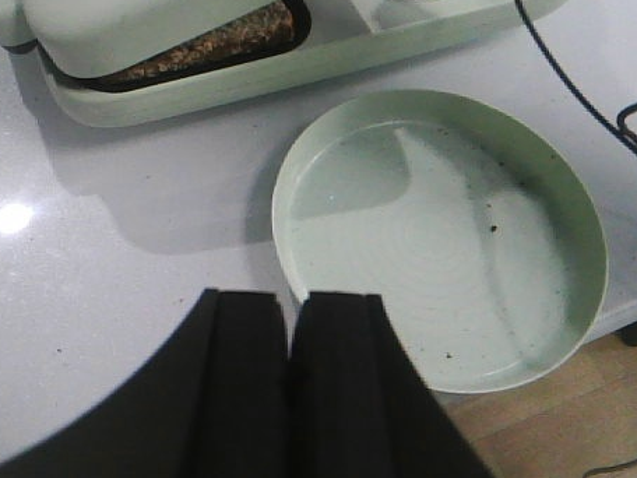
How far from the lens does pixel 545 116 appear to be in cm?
44.3

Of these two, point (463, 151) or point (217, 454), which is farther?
point (463, 151)

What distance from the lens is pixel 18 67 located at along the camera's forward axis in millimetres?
405

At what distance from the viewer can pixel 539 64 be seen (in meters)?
0.463

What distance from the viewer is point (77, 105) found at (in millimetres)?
338

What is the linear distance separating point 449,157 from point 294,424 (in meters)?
0.341

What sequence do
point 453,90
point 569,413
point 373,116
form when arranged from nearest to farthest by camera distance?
point 373,116 → point 453,90 → point 569,413

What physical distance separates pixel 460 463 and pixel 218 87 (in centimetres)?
30.8

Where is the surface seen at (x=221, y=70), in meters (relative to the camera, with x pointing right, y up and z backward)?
(-0.051, 0.088, -0.352)

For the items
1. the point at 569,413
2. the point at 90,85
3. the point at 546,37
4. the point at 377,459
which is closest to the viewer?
the point at 377,459

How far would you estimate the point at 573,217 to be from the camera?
1.299 feet

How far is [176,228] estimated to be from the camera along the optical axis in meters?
0.372

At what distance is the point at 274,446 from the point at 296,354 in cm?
2.1

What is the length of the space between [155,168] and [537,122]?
24.1 cm

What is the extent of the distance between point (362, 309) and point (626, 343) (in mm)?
1261

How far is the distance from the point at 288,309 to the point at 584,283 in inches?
6.29

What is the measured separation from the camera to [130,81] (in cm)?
33.9

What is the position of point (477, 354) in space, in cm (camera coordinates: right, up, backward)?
(8.0, -5.8, -35.9)

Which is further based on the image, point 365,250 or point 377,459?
point 365,250

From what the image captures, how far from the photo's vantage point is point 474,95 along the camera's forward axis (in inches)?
17.43

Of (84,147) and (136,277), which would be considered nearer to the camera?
(136,277)

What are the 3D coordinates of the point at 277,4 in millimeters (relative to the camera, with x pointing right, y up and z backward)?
(-22, 125, -358)

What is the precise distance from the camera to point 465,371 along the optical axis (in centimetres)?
35.3
